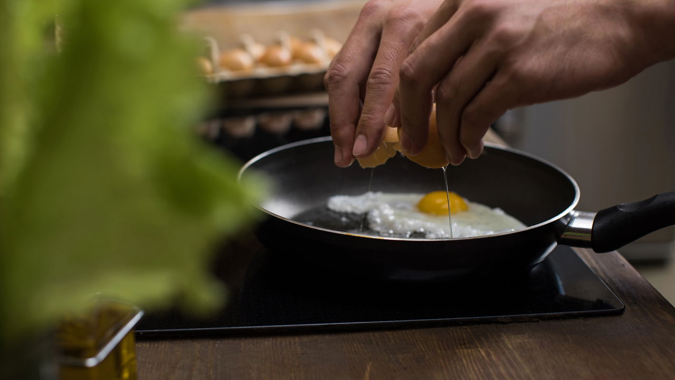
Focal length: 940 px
1. how long is the thing, the fried egg @ (424, 214)
Roughly 142 millimeters
2. How far away does the fried egg @ (424, 214) sit from the point where this was shot?
Roughly 673 millimeters
